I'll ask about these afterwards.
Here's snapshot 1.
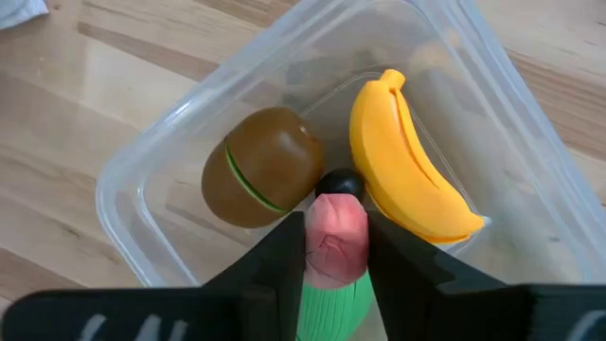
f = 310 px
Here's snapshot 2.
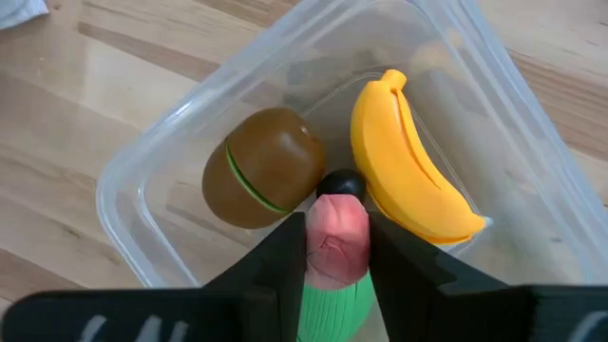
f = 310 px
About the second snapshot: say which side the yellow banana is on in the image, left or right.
right

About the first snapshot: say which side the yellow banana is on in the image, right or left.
right

